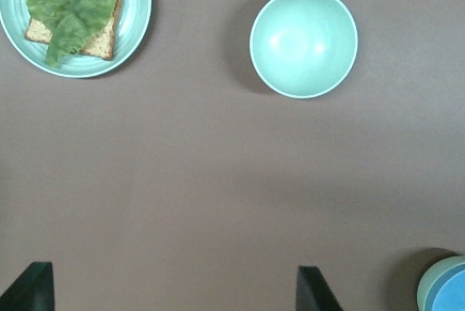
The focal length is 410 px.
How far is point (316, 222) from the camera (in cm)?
60.8
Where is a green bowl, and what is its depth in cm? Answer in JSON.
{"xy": [303, 35], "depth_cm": 55.6}
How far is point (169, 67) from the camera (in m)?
0.570
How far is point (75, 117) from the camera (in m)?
0.578
